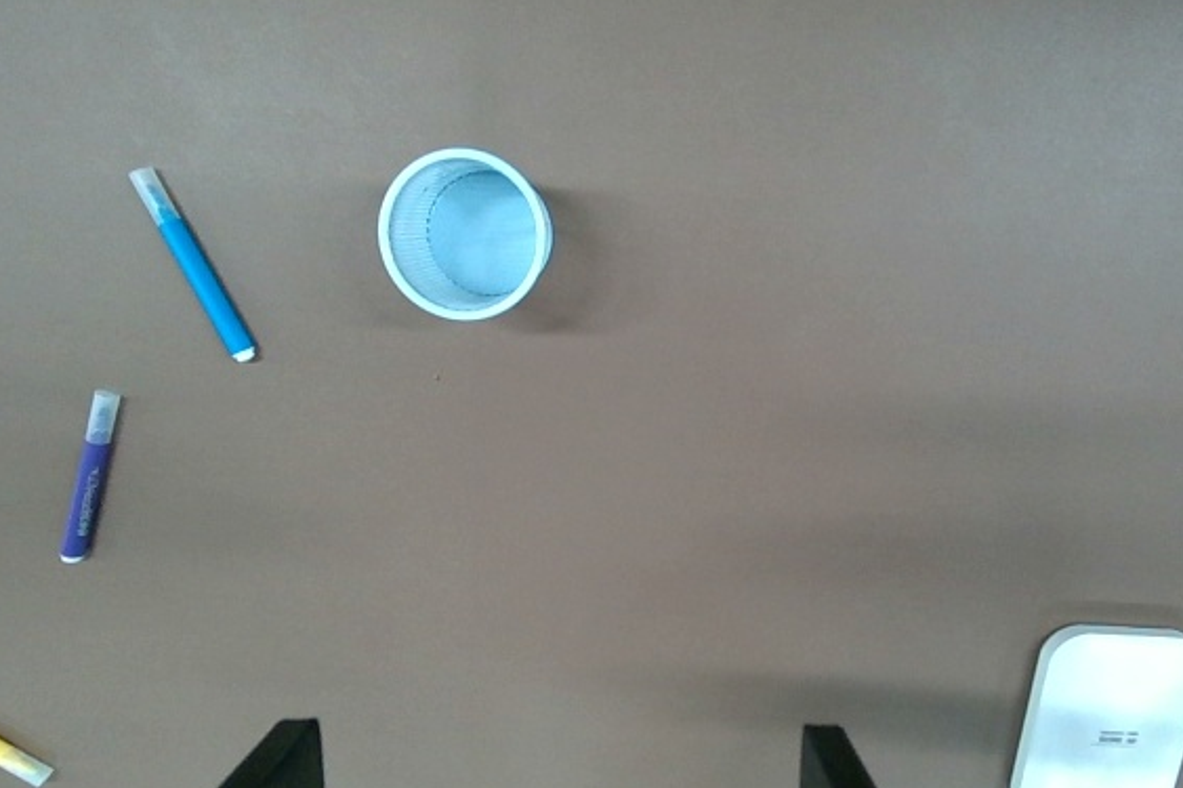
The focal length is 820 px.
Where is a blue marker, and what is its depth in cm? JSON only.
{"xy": [146, 181], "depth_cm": 51.8}
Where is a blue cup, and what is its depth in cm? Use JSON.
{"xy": [463, 223], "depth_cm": 52.1}
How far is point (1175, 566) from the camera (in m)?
0.59
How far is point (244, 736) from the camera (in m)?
0.63
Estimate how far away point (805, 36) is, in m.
0.50
